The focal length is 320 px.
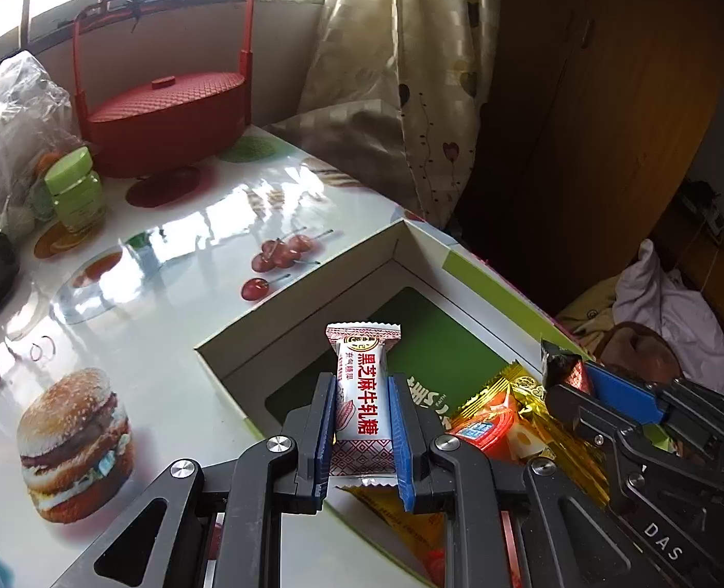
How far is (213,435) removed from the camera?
0.421 feet

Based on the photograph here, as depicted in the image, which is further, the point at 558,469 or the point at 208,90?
the point at 208,90

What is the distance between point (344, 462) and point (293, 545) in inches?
2.21

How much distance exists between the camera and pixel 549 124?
604 millimetres

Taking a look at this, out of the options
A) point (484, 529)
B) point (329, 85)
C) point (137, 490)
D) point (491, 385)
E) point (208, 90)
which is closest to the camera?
point (484, 529)

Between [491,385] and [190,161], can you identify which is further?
[190,161]

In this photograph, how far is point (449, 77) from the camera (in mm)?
468

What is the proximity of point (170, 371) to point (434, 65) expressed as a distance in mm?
603

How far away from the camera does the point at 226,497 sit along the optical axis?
6.3cm

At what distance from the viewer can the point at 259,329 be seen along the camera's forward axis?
0.477 ft

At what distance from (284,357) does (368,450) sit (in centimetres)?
7.7

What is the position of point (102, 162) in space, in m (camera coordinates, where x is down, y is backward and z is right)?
(-0.148, -0.239, -0.284)

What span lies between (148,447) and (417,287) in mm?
186

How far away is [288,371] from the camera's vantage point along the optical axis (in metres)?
0.155

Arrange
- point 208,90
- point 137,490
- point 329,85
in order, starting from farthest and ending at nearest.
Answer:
point 329,85 > point 208,90 > point 137,490

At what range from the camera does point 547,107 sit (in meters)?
0.580

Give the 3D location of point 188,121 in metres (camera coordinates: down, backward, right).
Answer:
(-0.179, -0.255, -0.177)

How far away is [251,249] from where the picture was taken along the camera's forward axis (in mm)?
212

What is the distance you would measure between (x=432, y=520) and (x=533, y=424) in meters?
0.072

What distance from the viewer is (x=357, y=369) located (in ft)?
0.378

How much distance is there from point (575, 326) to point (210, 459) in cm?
86.5

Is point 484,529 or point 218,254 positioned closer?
point 484,529

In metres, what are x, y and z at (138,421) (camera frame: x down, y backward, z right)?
(0.064, -0.122, -0.113)
